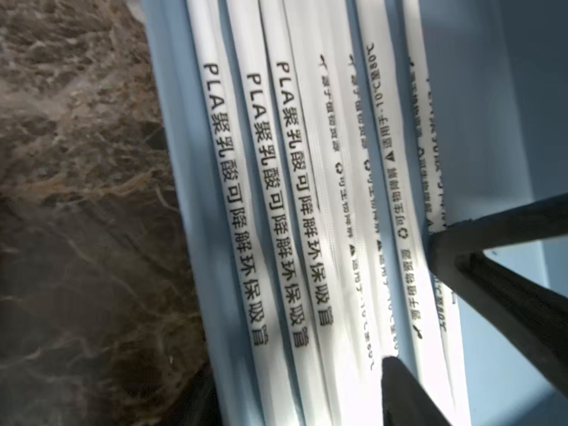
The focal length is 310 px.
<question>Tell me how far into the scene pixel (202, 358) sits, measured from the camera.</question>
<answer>Around 110 millimeters</answer>
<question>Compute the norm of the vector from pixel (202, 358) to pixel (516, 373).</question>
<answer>Around 153 millimeters</answer>
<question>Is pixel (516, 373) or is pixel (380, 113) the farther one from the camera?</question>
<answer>Pixel (516, 373)</answer>
